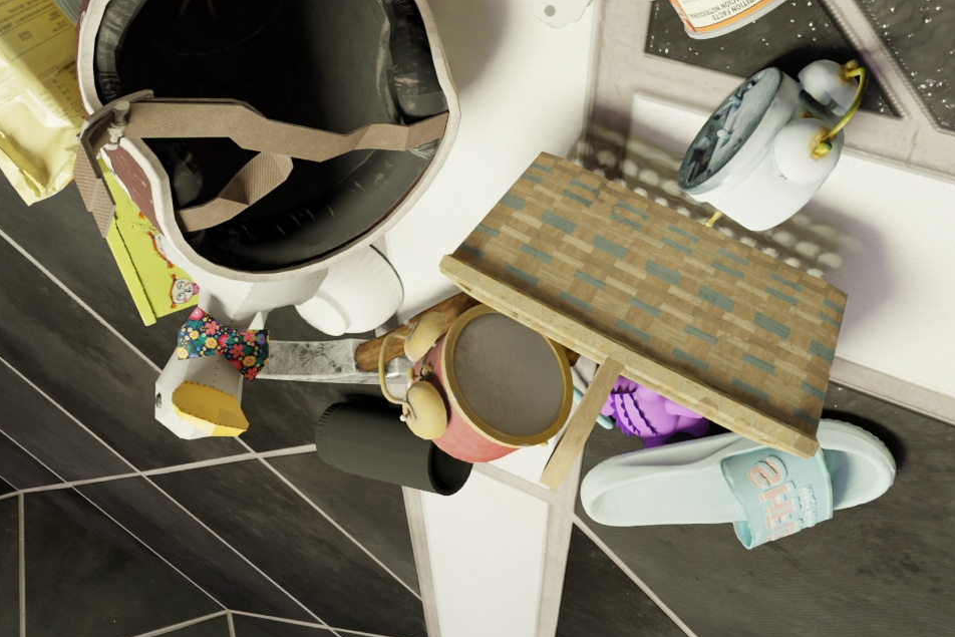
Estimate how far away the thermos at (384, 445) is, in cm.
107.1
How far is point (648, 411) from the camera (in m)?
0.757
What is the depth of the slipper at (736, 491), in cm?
74.7
